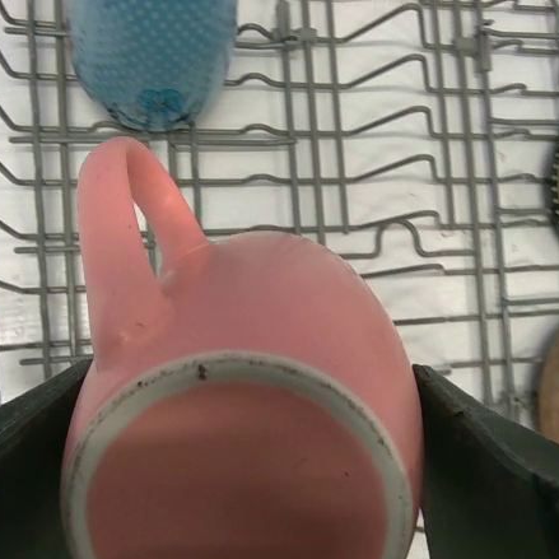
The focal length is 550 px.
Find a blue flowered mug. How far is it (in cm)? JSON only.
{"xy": [154, 45], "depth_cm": 22.8}
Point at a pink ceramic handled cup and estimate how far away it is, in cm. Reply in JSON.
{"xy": [245, 459], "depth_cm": 9.1}
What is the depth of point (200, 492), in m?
0.09
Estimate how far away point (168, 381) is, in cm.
8.7
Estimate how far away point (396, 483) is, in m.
0.09
